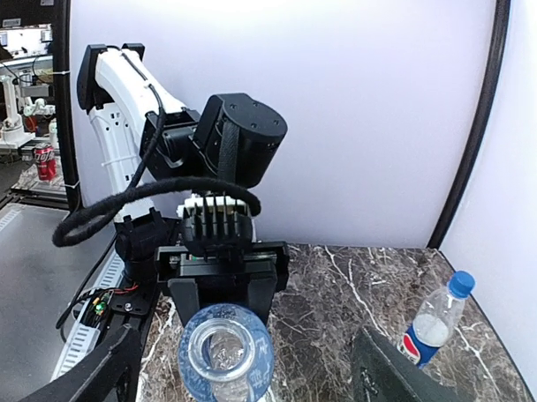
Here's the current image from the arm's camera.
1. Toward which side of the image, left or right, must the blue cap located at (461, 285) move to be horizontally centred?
left
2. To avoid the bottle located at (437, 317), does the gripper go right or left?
left
